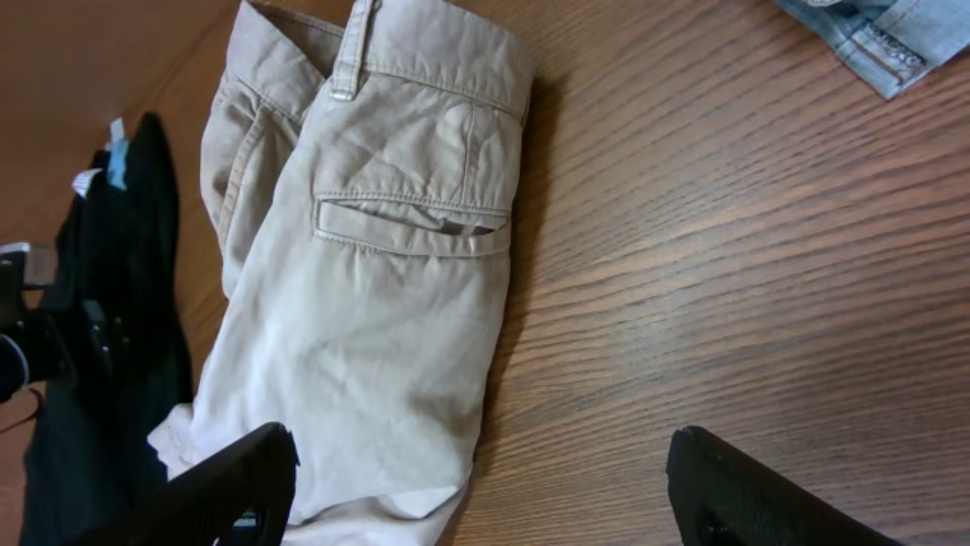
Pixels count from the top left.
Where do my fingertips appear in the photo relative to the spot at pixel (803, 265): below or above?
The fingertips appear below the spot at pixel (803, 265) in the photo.
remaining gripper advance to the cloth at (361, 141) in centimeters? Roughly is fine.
The cloth at (361, 141): 16 centimeters.
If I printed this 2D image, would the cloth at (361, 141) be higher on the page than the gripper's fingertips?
Yes.
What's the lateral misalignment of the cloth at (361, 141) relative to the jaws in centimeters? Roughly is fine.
It comes to 6 centimeters to the left.
